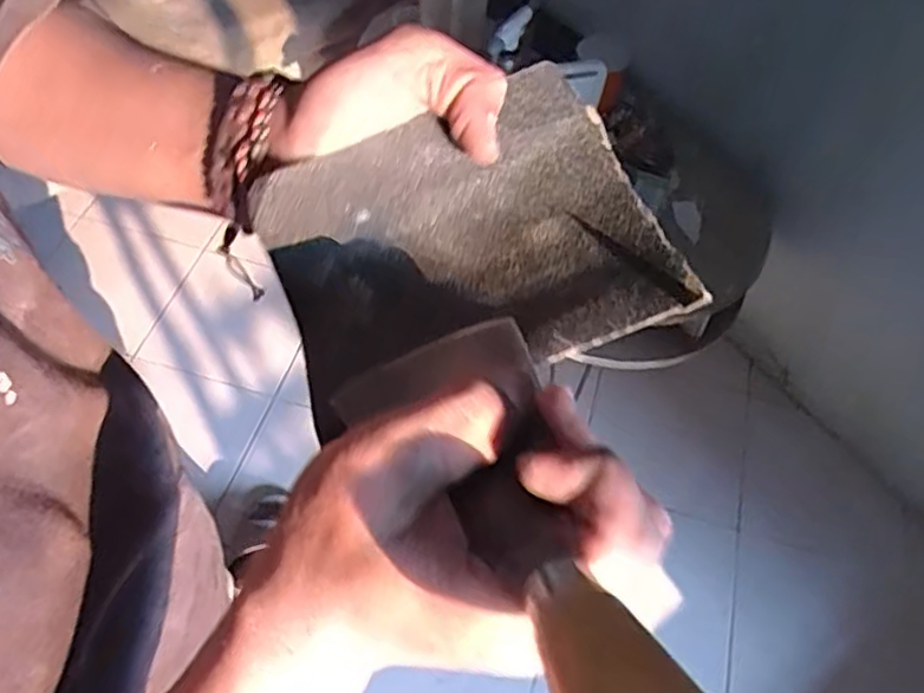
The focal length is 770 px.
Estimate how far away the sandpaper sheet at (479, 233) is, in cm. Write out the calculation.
Endpoints: (316, 426), (703, 284)
Real size ≈ 15.4 cm
Size in pixels = √((703 - 316)² + (426 - 284)²) = 412 px
Depth = focal length × real size / size in pixels = 770 × 15.4 / 412 = 28.8 cm
